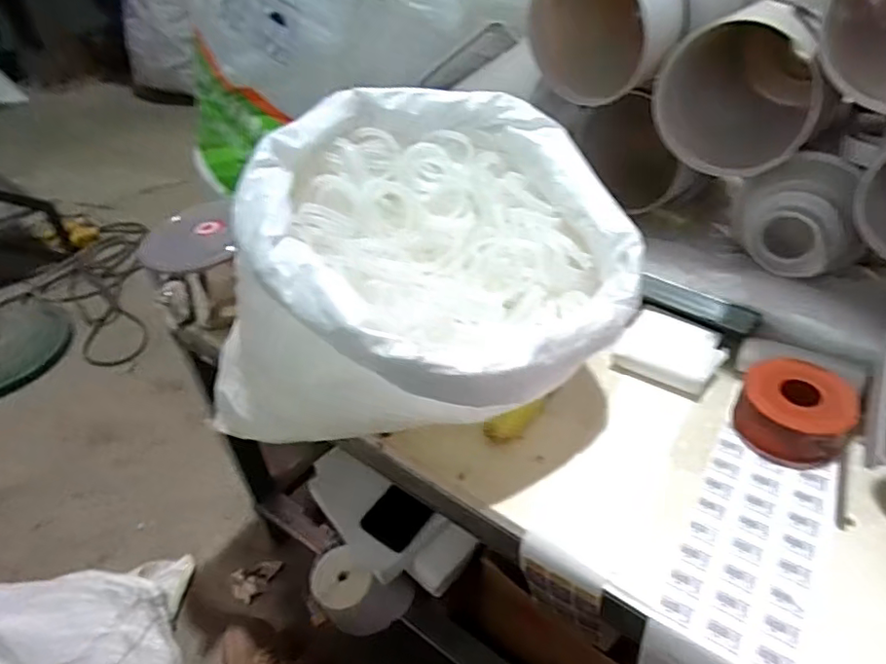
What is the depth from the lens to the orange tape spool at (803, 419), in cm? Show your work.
Edges: (731, 415), (860, 414)
True size parallel to the image plane ≈ 12.7 cm
Apparent size = √((860 - 731)² + (415 - 414)²) = 129 px
Focal length ≈ 590 px
Depth = focal length · true size / apparent size = 590 · 12.7 / 129 = 58.1 cm
